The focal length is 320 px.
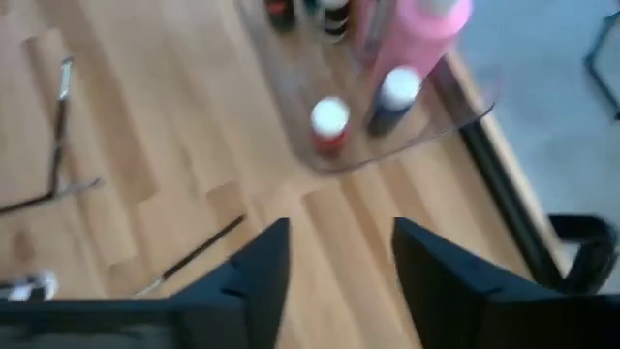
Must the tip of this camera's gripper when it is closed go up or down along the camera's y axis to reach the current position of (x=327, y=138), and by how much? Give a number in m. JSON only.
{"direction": "up", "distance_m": 0.047}

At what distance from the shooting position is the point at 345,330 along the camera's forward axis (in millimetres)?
313

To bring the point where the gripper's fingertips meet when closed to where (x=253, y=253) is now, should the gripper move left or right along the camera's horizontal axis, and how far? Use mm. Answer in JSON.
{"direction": "left", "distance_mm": 26}

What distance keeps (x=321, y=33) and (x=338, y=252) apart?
239 millimetres

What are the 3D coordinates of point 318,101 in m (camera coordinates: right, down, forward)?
(0.002, -0.080, 0.344)

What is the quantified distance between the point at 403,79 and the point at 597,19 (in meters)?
1.572

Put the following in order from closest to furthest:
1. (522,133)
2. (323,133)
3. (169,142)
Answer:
(323,133), (169,142), (522,133)

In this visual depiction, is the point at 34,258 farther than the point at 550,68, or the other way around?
the point at 550,68

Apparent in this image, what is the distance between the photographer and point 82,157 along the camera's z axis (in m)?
0.338

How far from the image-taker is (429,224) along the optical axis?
0.326 metres

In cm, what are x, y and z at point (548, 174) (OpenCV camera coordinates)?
(87.8, 0.1, 117.6)

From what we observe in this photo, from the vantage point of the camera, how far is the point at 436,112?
1.119 ft

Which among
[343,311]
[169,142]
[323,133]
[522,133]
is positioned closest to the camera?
[323,133]

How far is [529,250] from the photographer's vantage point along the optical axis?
0.311m

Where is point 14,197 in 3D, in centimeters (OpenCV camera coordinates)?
(-32.4, 2.4, 33.2)

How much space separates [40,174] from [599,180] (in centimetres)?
160.1

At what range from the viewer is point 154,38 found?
1.166 feet

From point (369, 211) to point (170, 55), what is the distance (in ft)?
0.926

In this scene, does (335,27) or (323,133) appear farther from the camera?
(335,27)

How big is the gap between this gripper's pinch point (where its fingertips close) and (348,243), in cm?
22.3

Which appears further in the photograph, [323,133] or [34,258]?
[34,258]

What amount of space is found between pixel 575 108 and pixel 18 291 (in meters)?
1.623

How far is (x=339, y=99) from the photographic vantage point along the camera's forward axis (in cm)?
34.4

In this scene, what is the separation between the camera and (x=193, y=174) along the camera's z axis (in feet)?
1.098

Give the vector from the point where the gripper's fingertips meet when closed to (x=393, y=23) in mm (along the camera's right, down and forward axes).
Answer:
(45, -128, 117)

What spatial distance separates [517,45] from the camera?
1.245 meters

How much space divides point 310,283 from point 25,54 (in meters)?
0.410
